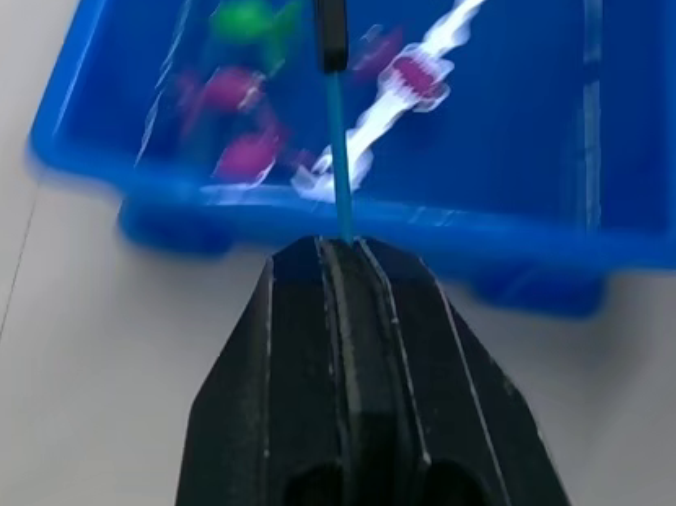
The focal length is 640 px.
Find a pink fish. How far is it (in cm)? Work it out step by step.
Pixel: (232, 88)
Edge pixels: (181, 105), (260, 93)
Size in pixels = √((260 - 181)² + (105 - 93)²) = 80 px
Physical size ≈ 3.3 cm
Distance = focal length × physical size / size in pixels = 640 × 3.3 / 80 = 26.4 cm
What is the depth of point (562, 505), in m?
0.057
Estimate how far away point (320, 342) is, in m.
0.065
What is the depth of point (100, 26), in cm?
22.8
